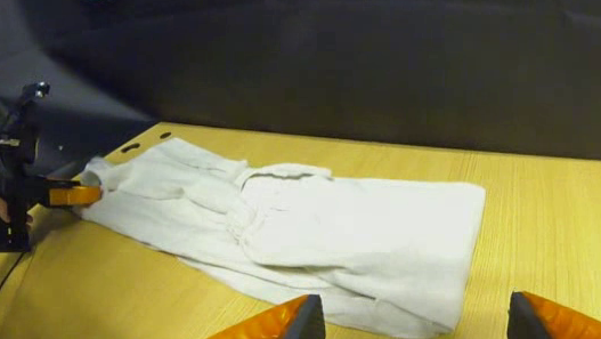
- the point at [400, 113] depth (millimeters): 467
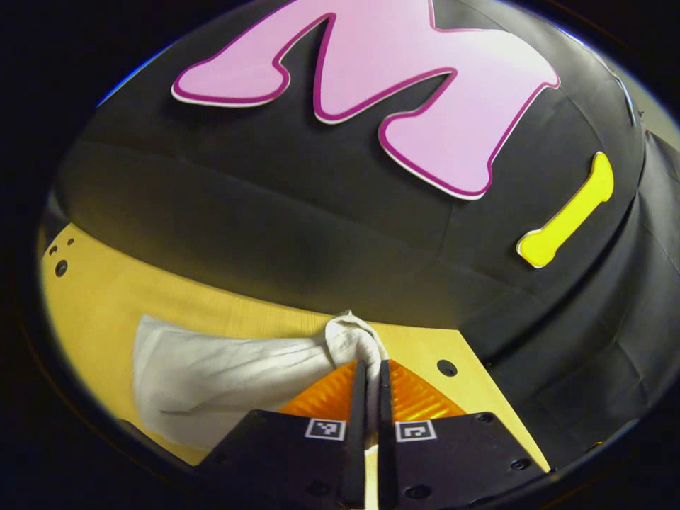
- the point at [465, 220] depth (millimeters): 222
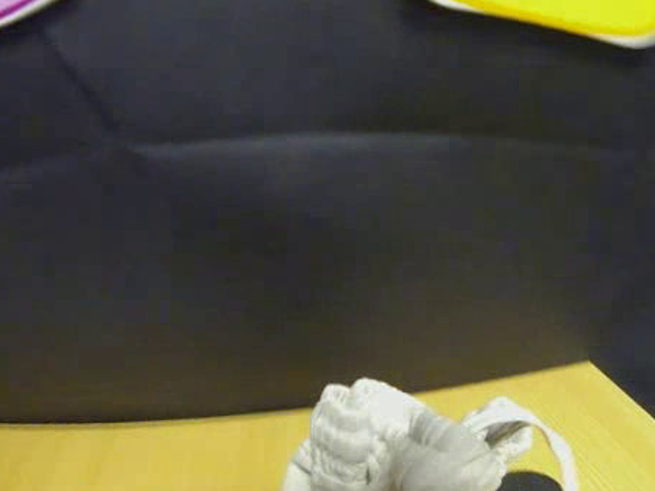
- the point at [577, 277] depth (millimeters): 357
